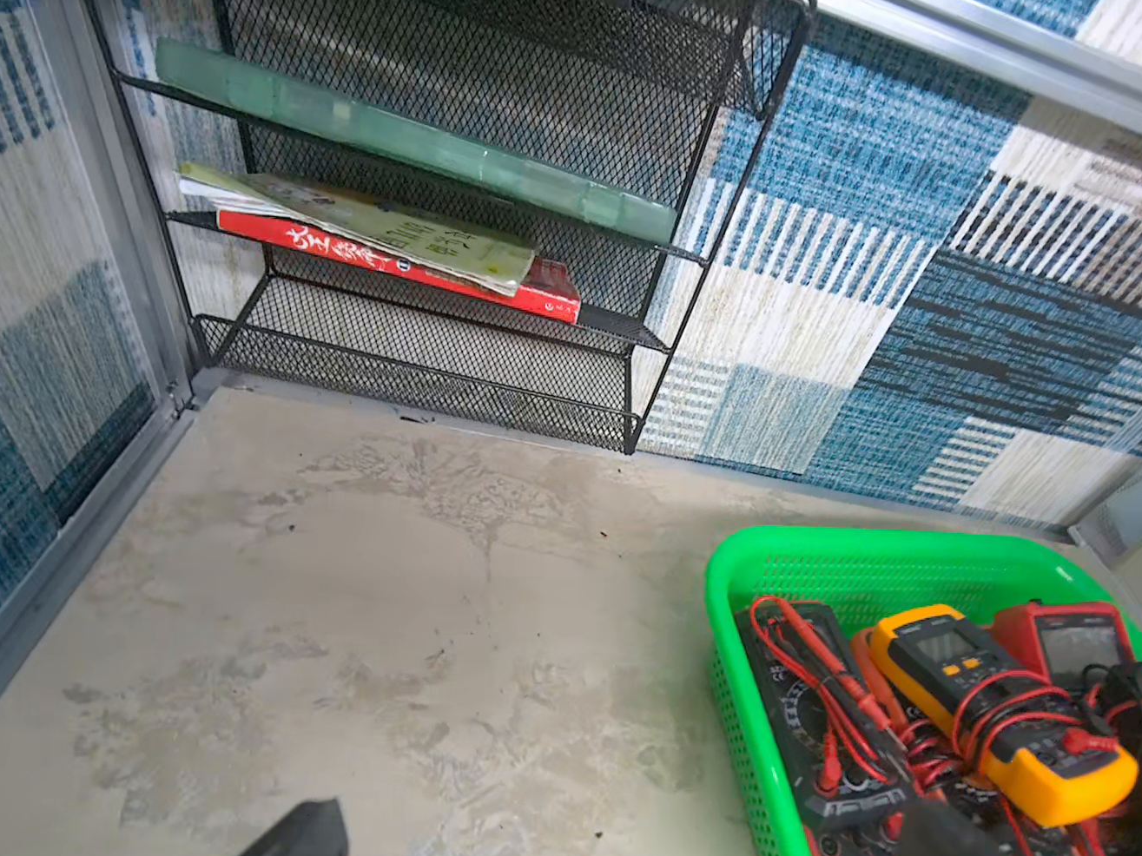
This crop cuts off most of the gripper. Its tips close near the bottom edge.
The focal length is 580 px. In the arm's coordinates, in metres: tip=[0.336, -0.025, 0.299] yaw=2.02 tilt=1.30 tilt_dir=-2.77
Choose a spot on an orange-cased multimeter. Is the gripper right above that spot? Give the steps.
Orange-cased multimeter: at (1065, 772)
Where the gripper would land: below the image
Error right in the image ≈ 0.274 m
Error up in the image ≈ 0.093 m
Image right, in the arm's axes = (cos(yaw), sin(yaw)) = (cos(2.02), sin(2.02)) = (-0.434, 0.901)
Image up, in the arm's axes = (-sin(yaw), cos(yaw)) = (-0.901, -0.434)
Move = error right · image right + error up · image up = 0.274 · (-0.434, 0.901) + 0.093 · (-0.901, -0.434) = (-0.203, 0.207) m
New position = tip + move = (0.336, -0.025) + (-0.203, 0.207) = (0.133, 0.182) m
Distance to move = √((-0.203)² + 0.207²) = 0.290 m
Lined up (within 0.02 m)? 0.290 ≥ 0.02, so no
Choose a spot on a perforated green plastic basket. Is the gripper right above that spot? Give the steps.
Perforated green plastic basket: at (874, 573)
Where the gripper would land: below the image
Error right in the image ≈ 0.263 m
Error up in the image ≈ 0.269 m
Image right, in the arm's axes = (cos(yaw), sin(yaw)) = (cos(2.02), sin(2.02)) = (-0.434, 0.901)
Image up, in the arm's axes = (-sin(yaw), cos(yaw)) = (-0.901, -0.434)
Move = error right · image right + error up · image up = 0.263 · (-0.434, 0.901) + 0.269 · (-0.901, -0.434) = (-0.357, 0.120) m
New position = tip + move = (0.336, -0.025) + (-0.357, 0.120) = (-0.021, 0.095) m
Distance to move = √((-0.357)² + 0.120²) = 0.377 m
Lined up (within 0.02 m)? 0.377 ≥ 0.02, so no
